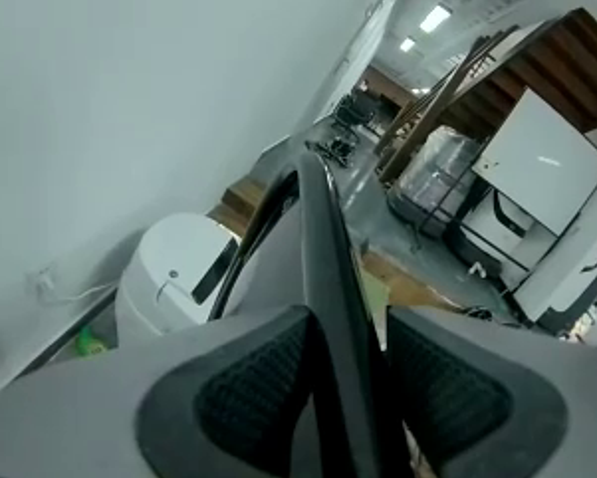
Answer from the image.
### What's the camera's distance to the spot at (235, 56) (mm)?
843 millimetres.

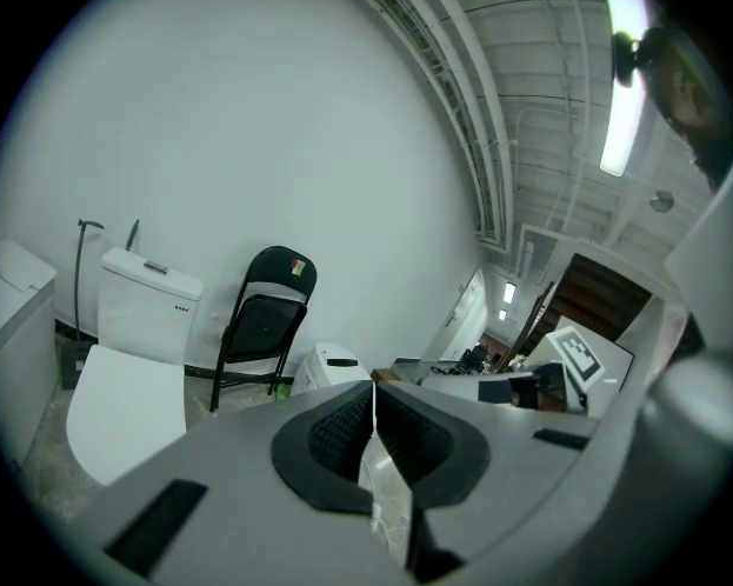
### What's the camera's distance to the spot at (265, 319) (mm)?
897 millimetres.

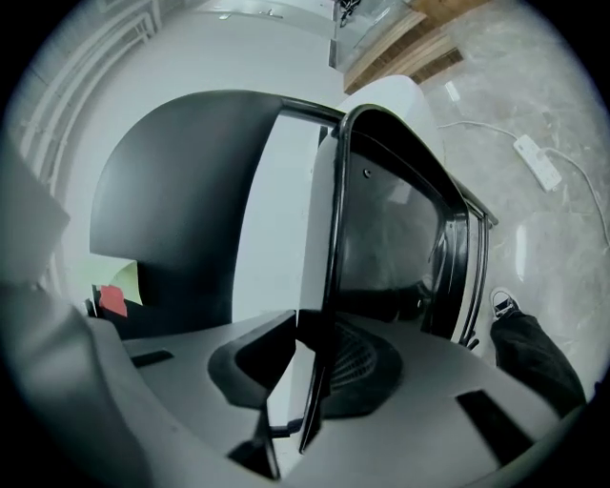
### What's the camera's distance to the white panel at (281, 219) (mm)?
952 millimetres.

